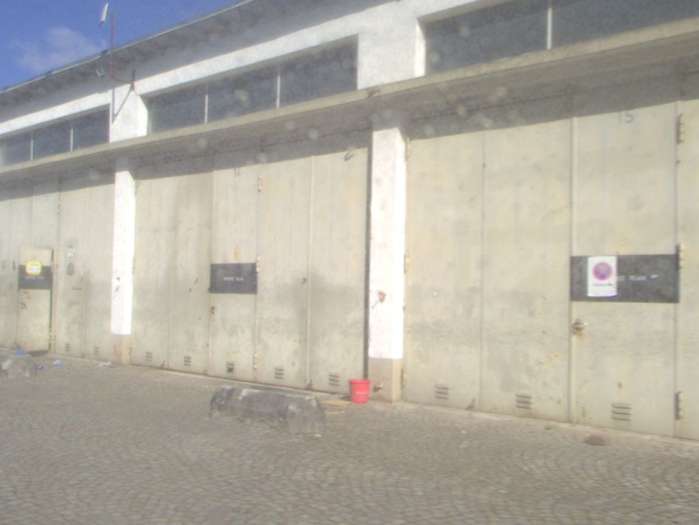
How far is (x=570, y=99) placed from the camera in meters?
7.94

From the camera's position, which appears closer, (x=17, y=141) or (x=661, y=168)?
(x=661, y=168)

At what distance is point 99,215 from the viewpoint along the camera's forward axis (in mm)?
13732

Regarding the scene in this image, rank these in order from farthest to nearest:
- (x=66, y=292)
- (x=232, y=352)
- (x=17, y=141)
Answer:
(x=17, y=141) → (x=66, y=292) → (x=232, y=352)

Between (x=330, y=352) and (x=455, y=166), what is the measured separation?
9.96 feet

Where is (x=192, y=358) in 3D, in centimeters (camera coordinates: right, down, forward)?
(-265, 155, 1170)

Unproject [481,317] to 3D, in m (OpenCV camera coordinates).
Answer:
(1.57, 0.63, 8.46)

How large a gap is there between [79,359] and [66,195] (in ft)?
11.2

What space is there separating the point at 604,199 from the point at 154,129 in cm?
866

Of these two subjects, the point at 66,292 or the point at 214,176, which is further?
the point at 66,292

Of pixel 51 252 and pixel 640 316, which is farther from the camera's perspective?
pixel 51 252

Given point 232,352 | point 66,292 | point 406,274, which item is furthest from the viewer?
point 66,292

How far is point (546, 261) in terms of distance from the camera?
803cm

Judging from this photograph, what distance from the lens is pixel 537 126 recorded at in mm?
8160

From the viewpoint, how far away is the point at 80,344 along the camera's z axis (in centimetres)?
1390

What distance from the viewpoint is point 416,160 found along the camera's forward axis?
9.16 meters

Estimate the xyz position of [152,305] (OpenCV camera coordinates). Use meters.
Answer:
(-3.53, 0.74, 12.46)

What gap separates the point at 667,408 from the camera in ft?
23.4

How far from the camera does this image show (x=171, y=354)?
1209 cm

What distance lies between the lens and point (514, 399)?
817 centimetres

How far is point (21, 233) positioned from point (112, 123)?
412 cm

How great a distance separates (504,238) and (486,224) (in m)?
0.29

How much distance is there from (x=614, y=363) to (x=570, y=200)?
1.75 m
